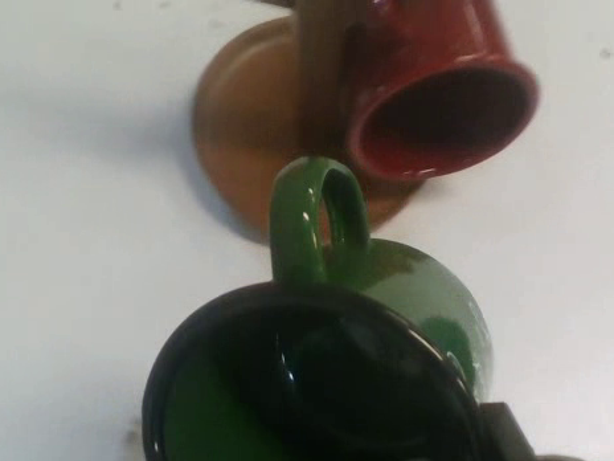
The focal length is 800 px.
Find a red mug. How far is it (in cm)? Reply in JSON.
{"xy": [439, 96], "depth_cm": 44.4}
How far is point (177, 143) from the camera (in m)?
0.48
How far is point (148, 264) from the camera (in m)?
0.46
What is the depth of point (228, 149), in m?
0.46
